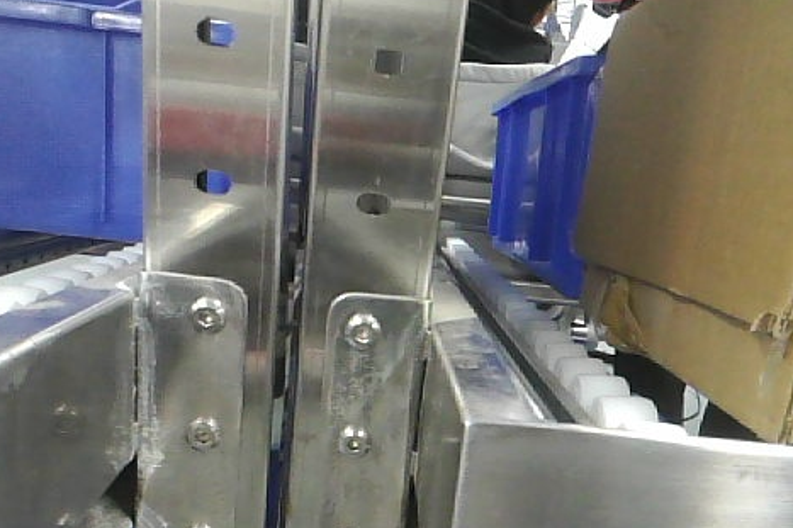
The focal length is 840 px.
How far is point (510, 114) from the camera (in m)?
0.89
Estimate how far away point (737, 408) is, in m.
0.31
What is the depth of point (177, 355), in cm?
32.2
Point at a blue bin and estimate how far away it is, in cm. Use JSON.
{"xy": [547, 119], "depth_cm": 72.6}
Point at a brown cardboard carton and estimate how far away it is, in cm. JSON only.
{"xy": [766, 228], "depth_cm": 29.7}
